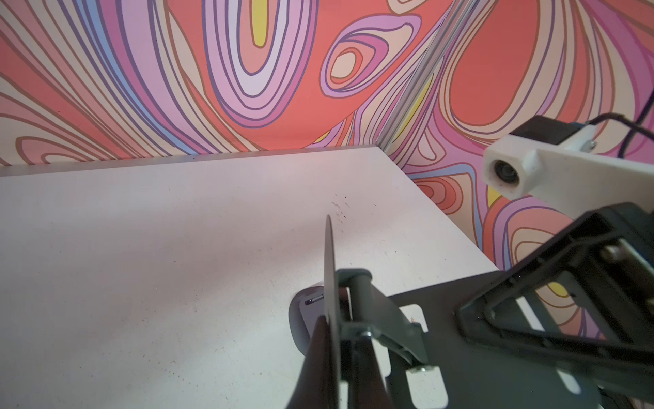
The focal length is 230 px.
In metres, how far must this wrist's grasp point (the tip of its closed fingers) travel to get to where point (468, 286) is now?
0.087

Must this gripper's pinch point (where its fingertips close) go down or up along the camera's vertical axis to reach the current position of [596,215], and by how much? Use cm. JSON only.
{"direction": "up", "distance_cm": 4.4}

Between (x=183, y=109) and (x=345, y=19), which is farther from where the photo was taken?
(x=345, y=19)

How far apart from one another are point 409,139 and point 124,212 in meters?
0.686

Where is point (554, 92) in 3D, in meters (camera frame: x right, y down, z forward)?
(0.449, -0.202, 0.453)

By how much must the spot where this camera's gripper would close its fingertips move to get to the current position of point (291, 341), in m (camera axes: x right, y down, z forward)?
(-0.043, 0.103, 0.171)

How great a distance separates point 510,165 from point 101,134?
19.39 inches

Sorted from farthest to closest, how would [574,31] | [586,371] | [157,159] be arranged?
[574,31]
[157,159]
[586,371]

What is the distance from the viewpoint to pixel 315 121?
55.4cm

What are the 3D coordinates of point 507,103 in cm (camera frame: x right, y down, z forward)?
(40.1, -20.4, 51.1)

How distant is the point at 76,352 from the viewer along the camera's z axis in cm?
19.8

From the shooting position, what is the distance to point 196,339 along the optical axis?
0.769 ft

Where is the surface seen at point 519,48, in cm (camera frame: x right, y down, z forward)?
(40.4, -30.1, 48.2)

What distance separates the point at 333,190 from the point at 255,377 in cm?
33.0

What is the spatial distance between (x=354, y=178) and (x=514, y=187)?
39.5cm

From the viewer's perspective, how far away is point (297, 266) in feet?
1.100

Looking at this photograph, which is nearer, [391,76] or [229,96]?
[229,96]

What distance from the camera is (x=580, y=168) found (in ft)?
0.430

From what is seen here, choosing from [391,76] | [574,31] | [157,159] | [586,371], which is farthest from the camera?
[391,76]

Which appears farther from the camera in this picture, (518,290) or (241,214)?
(241,214)

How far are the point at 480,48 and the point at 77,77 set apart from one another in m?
0.739

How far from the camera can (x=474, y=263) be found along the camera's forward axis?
50.3cm

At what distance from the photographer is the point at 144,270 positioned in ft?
0.848

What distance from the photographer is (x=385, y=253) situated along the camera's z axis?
1.377ft

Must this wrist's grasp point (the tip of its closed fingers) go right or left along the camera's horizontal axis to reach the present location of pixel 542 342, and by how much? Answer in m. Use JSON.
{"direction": "right", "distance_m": 0.097}

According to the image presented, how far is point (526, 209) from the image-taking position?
0.515 meters

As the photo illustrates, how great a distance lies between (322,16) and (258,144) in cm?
25.6
